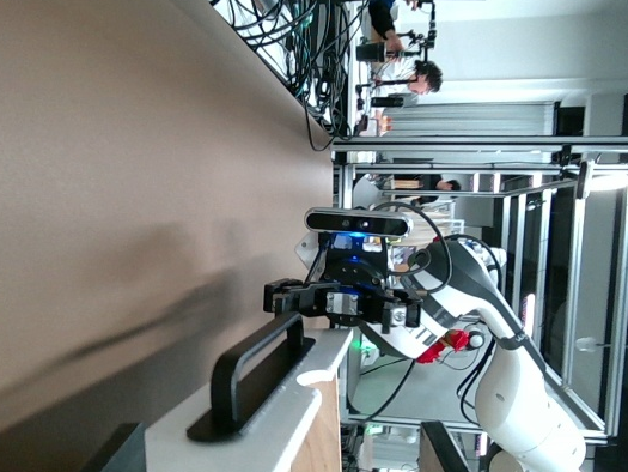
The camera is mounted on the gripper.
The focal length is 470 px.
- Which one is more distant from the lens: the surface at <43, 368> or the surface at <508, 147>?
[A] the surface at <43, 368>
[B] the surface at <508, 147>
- [B] the surface at <508, 147>
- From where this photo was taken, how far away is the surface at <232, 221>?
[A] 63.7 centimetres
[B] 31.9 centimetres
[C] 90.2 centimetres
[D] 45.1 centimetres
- [A] 63.7 centimetres
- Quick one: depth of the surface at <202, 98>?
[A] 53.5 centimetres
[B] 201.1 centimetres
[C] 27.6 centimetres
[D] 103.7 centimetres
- [A] 53.5 centimetres
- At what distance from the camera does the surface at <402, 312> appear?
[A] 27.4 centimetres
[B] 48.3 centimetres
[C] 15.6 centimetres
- [B] 48.3 centimetres
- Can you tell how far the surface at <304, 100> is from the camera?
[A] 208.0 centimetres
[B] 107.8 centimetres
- [B] 107.8 centimetres
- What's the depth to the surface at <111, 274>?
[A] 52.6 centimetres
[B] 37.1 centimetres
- [B] 37.1 centimetres
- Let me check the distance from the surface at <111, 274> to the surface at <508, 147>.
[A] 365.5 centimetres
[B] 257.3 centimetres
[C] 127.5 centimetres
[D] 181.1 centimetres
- [C] 127.5 centimetres
